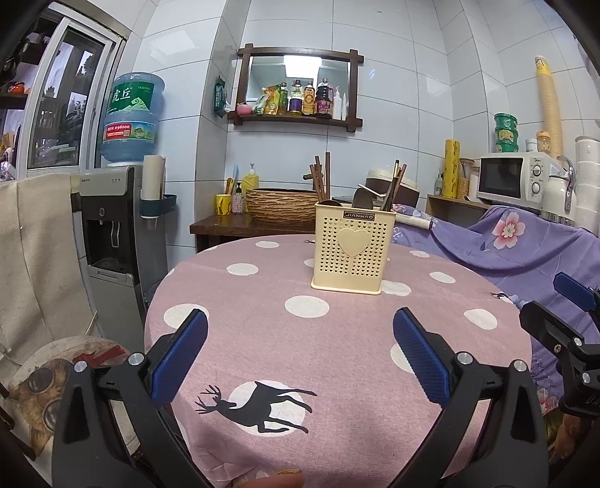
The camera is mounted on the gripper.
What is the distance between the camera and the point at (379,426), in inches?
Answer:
Estimated at 5.8 inches.
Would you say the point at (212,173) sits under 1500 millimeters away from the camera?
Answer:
yes
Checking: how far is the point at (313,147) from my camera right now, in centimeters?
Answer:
125.7 centimeters.
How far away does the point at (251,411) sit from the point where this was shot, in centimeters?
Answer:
16.4 centimeters, roughly.
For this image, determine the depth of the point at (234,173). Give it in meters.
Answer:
The camera is 1.236 meters from the point at (234,173).
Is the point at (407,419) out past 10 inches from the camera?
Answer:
no
